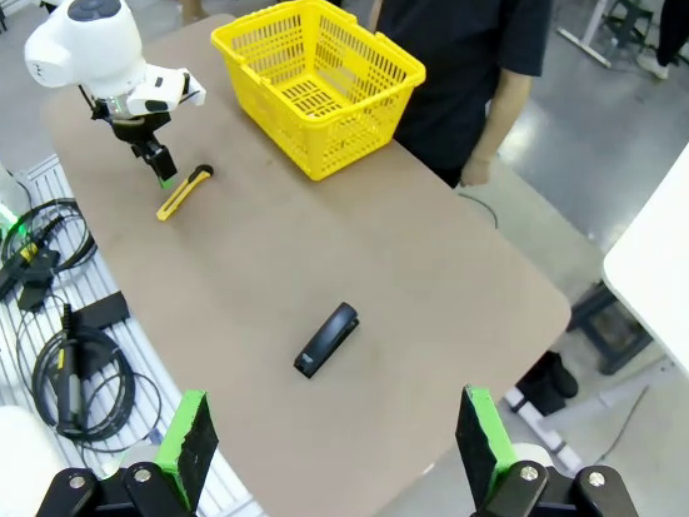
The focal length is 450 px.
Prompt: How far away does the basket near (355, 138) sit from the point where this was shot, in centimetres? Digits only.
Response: 77.5

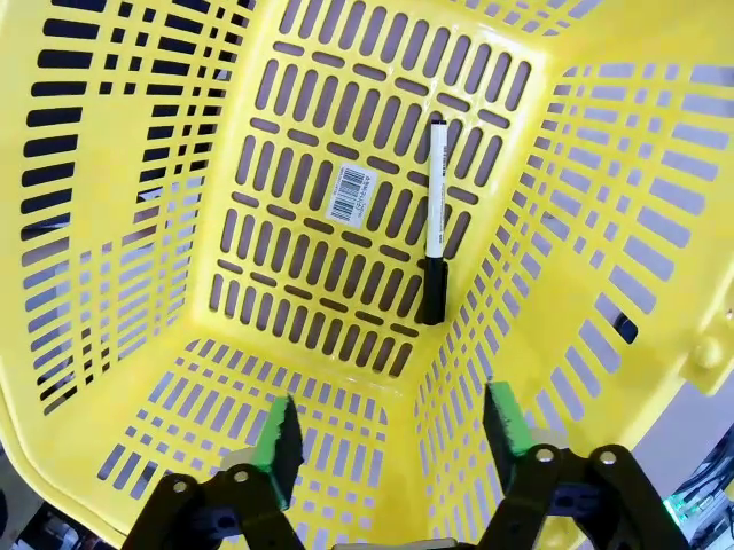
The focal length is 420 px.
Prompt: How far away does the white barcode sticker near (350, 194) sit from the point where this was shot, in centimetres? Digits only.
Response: 26.8

